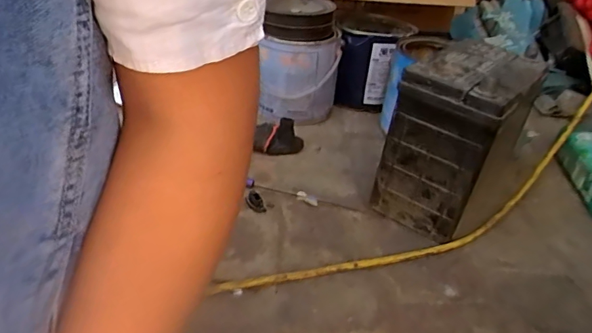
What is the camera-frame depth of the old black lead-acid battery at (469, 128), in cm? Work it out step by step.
Edges: (483, 42), (428, 237)
Actual size across the line of sight ≈ 27.4 cm
Size in pixels = √((483 − 428)² + (237 − 42)²) = 203 px
Focal length ≈ 470 px
Distance = focal length × actual size ÷ size in pixels = 470 × 27.4 ÷ 203 = 63.4 cm
